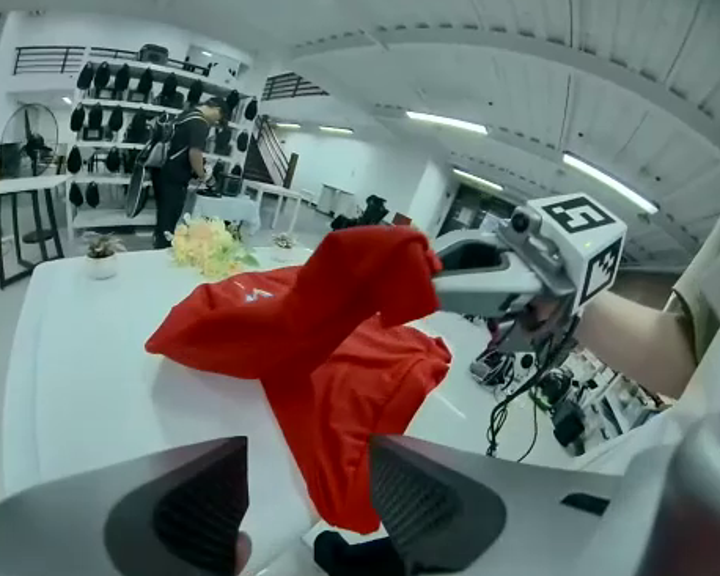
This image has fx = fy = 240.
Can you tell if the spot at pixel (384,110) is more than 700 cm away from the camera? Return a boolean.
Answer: false
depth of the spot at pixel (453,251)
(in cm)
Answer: 21.7
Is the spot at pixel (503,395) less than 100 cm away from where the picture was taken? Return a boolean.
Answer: false
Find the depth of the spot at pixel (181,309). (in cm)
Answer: 27.2
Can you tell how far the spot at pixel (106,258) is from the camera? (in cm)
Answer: 27.3
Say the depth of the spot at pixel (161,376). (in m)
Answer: 0.211
